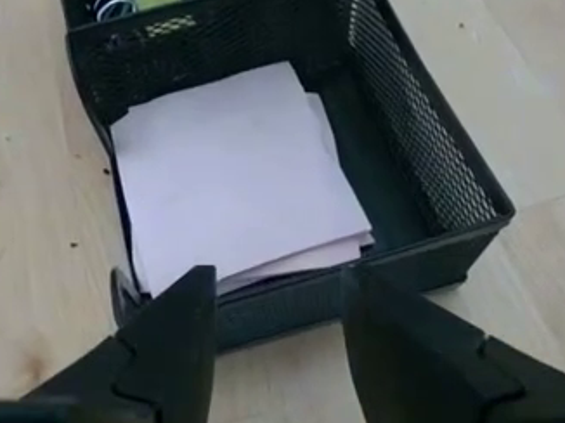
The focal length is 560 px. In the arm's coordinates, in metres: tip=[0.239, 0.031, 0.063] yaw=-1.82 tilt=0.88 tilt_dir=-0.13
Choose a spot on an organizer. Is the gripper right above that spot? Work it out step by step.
Organizer: pixel (311, 18)
Going straight down, the gripper lands at: (289, 370)
Offset right in the picture ≈ 0.016 m
Offset up in the picture ≈ 0.121 m
Picture right, in the arm's axes = (cos(yaw), sin(yaw)) = (cos(-1.82), sin(-1.82)) = (-0.247, -0.969)
Picture up, in the arm's axes = (-sin(yaw), cos(yaw)) = (0.969, -0.247)
Move = offset right · picture right + offset up · picture up = 0.016 · (-0.247, -0.969) + 0.121 · (0.969, -0.247) = (0.113, -0.045) m
New position = tip + move = (0.239, 0.031) + (0.113, -0.045) = (0.352, -0.014) m
Distance to move = √(0.113² + (-0.045)²) = 0.122 m
Lined up (within 0.02 m)? 0.122 ≥ 0.02, so no
